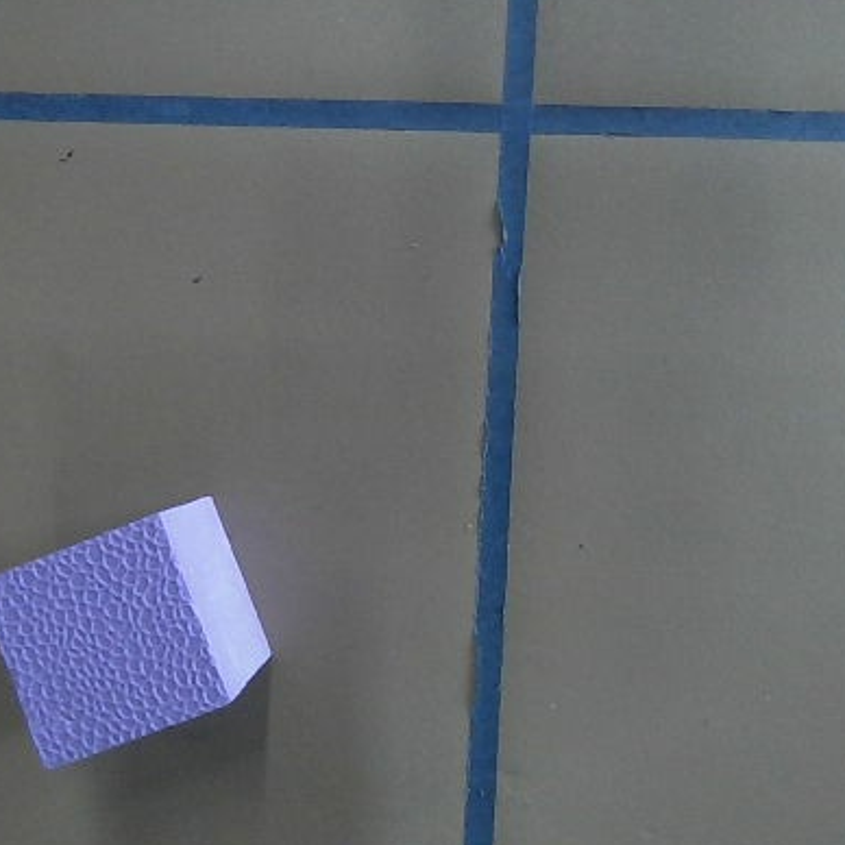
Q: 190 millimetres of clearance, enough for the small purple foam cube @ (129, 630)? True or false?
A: True
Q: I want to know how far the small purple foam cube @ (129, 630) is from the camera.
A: The depth is 12 inches.
